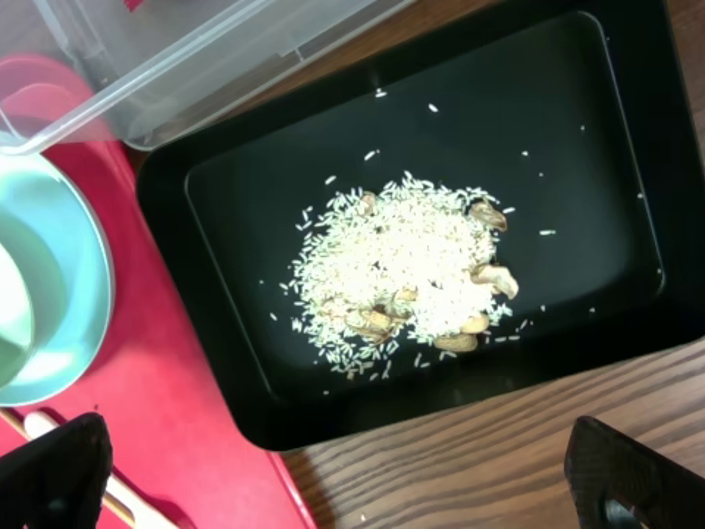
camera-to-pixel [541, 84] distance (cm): 26
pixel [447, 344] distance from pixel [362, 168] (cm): 12
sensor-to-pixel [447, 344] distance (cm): 29
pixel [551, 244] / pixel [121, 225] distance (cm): 26
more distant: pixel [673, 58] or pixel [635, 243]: pixel [635, 243]
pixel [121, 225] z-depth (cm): 30
